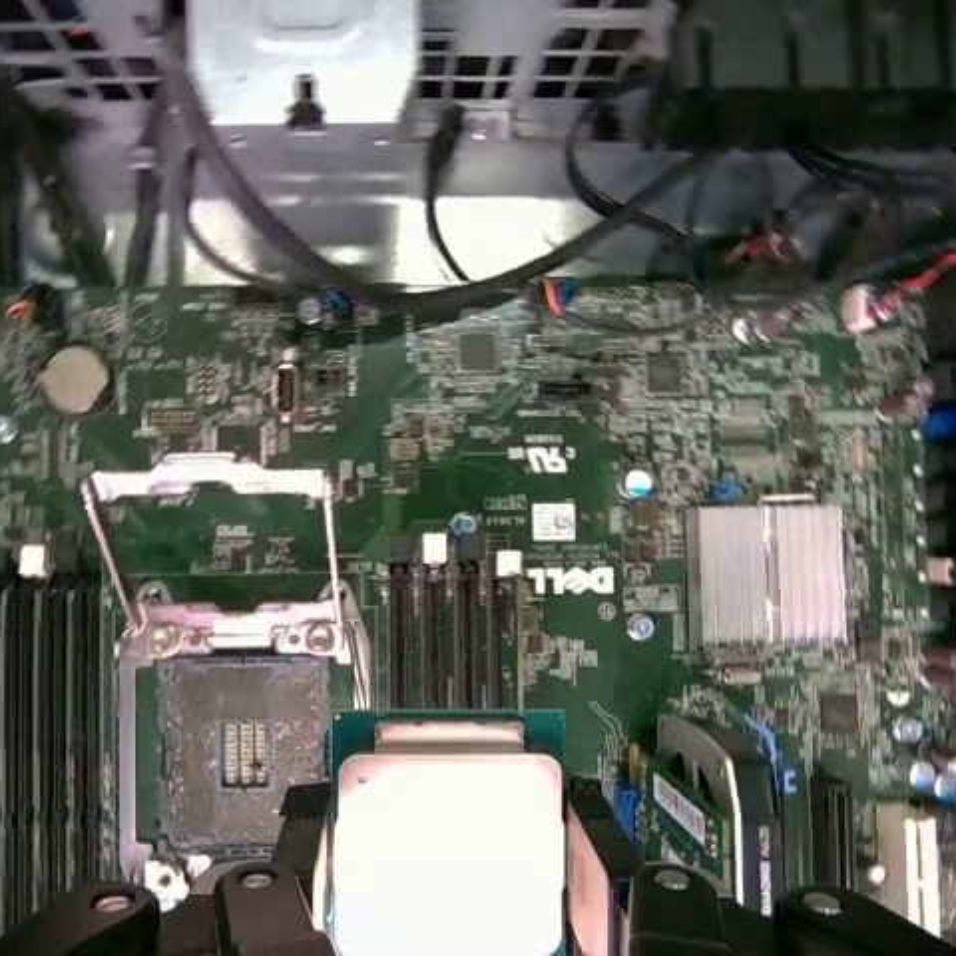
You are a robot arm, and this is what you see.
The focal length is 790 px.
- In a horizontally mirrored copy of this shot, the round coin battery at [74, 377] sits on which side of the finned silver heatsink, right or left?
- right
- Suppose I rotate this shot 90° clockwise to make it portrait. Will the finned silver heatsink sit lower or higher in the frame than the round coin battery at [74, 377]?
- lower
- If a camera held a short fixed distance away must tile images to capture a whole object, which of the round coin battery at [74, 377] or the finned silver heatsink would need fewer tiles?
- the round coin battery
- If you rescaled a life-size picture of the finned silver heatsink to the real size of the round coin battery at [74, 377], would it get bigger?
- no
